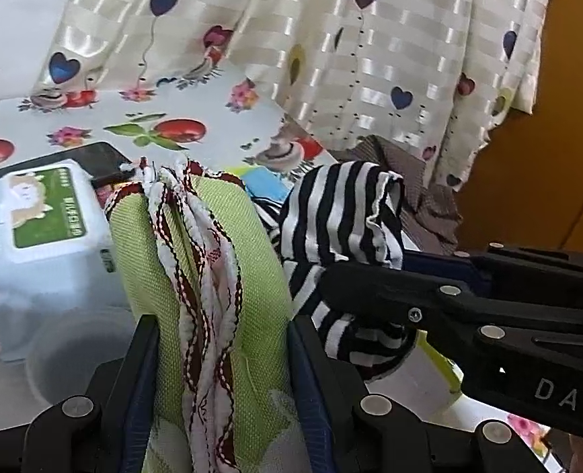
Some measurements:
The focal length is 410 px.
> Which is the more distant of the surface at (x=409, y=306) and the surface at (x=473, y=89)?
the surface at (x=473, y=89)
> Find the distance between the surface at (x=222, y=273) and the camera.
103 millimeters
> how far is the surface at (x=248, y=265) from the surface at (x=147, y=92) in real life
555 millimeters
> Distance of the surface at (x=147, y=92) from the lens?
583 millimeters
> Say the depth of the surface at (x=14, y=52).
438 millimeters
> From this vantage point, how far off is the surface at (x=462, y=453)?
71 millimeters
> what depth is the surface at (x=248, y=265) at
123 millimeters
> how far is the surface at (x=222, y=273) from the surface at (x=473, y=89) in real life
884 millimeters
